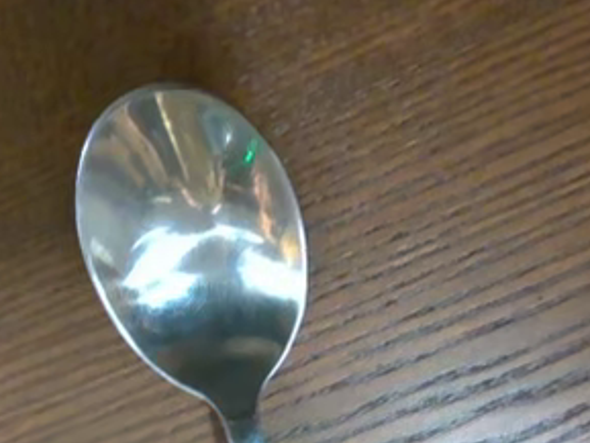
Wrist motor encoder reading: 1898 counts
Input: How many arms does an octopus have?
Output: Eight
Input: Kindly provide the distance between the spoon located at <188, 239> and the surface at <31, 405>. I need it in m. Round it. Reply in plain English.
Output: Approximately 0.05 m.
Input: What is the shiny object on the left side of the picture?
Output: A metal spoon
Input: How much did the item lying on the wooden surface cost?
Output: Can't tell from the photo
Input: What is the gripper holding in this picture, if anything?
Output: No gripper is visible
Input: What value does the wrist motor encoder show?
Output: 1898 counts
